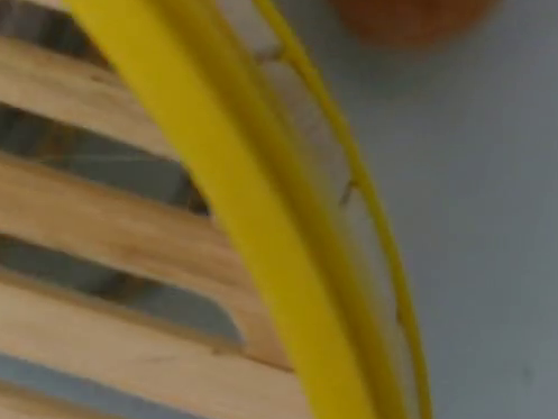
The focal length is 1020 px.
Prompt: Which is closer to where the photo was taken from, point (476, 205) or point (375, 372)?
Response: point (375, 372)

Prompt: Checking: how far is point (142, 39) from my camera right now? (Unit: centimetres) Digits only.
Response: 7.0

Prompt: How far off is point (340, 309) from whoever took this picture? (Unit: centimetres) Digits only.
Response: 7.6

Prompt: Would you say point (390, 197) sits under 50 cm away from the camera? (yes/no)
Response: Yes.

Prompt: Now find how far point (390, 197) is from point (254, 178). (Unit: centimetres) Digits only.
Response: 21.5

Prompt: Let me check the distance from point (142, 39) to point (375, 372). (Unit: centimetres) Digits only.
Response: 3.0

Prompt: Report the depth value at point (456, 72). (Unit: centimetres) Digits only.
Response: 28.3

